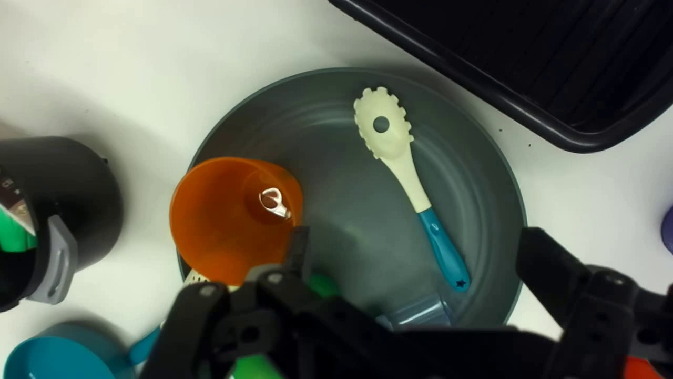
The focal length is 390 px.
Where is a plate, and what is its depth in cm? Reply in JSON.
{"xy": [336, 190], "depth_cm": 29.8}
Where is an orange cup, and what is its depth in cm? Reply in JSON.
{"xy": [221, 221], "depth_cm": 27.0}
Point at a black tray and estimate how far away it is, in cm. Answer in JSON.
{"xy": [457, 69], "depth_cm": 24.8}
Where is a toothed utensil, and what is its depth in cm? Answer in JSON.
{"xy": [410, 181], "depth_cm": 28.3}
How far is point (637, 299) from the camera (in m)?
0.109
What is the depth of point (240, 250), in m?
0.268
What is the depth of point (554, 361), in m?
0.075
